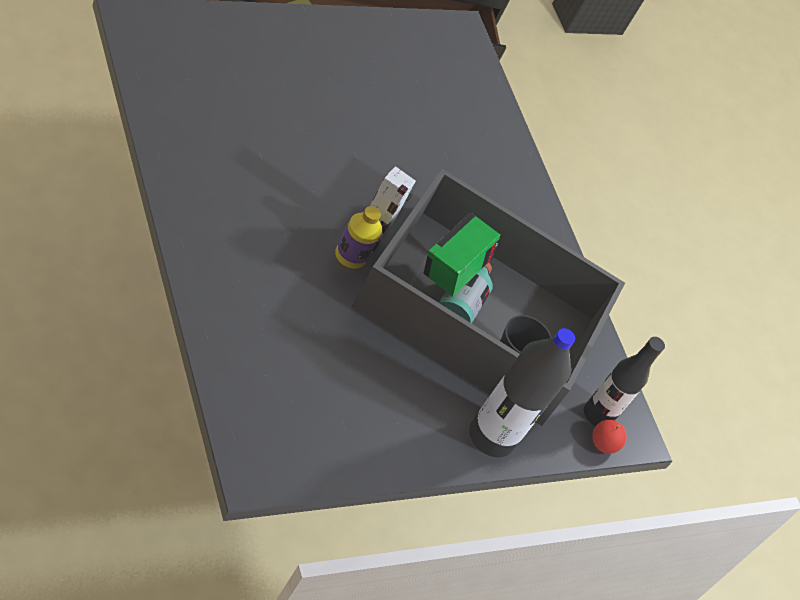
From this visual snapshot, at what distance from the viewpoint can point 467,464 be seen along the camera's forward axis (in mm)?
2552

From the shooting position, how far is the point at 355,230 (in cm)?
265.4

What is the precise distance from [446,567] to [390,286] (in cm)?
59.5

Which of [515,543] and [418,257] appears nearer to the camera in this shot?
[515,543]

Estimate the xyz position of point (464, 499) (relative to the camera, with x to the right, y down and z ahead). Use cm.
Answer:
(14.6, 45.3, 339.3)

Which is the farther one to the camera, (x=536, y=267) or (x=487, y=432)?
(x=536, y=267)

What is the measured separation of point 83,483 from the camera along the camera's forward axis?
309.5 centimetres

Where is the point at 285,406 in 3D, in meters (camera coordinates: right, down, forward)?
(-0.191, 0.178, 2.495)

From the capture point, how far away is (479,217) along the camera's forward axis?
9.192 feet

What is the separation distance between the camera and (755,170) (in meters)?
4.434

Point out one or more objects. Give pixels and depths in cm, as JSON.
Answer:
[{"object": "box", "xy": [391, 199], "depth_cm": 264.8}]

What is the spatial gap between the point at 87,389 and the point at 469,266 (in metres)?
1.024

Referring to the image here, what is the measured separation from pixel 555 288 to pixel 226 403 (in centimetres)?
71.8

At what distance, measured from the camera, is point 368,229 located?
265.0 cm

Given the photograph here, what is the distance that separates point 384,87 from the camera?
3.031m

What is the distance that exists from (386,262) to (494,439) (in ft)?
1.265

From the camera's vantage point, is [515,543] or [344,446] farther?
[344,446]

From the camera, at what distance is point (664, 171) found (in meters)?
4.292
